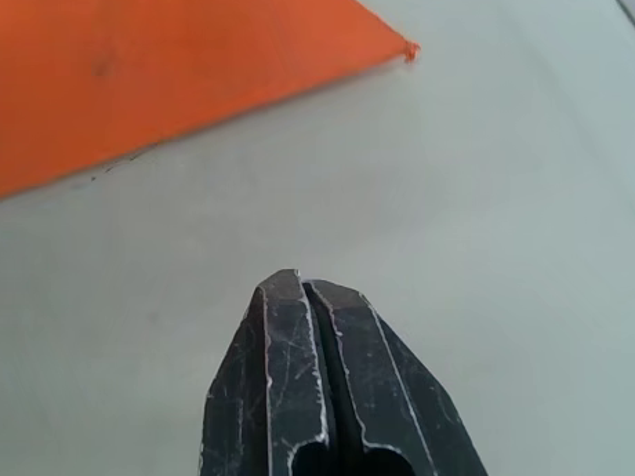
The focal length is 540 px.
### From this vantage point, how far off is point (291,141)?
About 6.0 in.

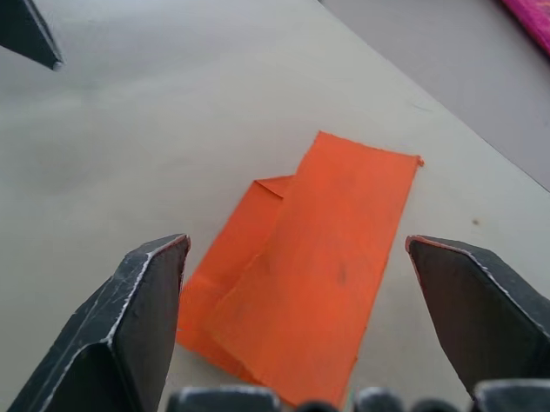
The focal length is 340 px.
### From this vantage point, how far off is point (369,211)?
About 5.7 in.

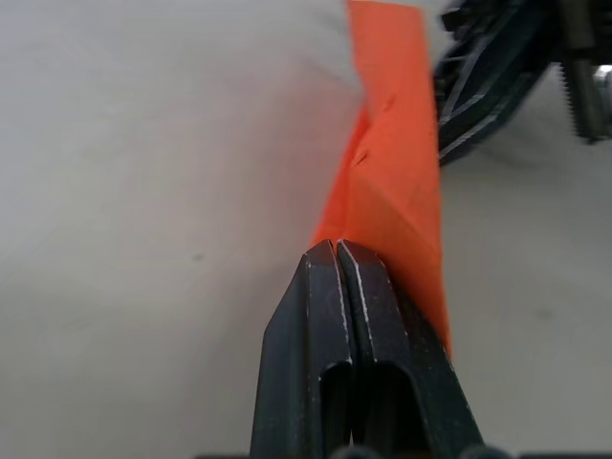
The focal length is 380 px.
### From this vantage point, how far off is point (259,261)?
About 4.4 in.

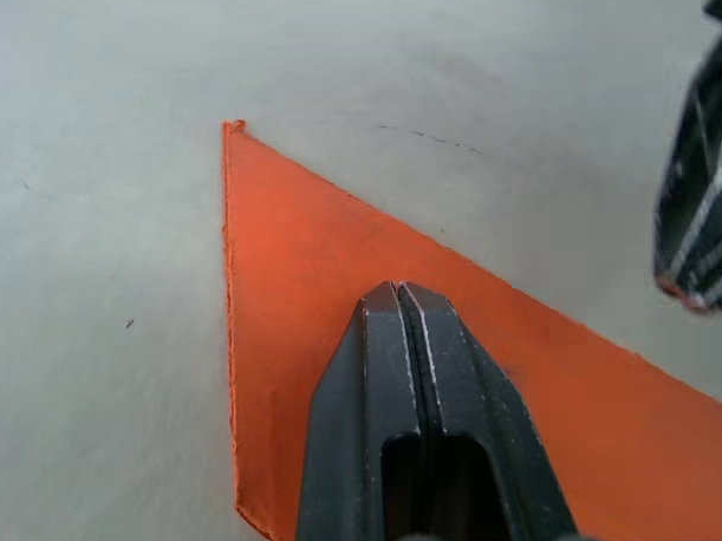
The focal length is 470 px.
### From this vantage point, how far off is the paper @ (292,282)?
About 4.0 in.

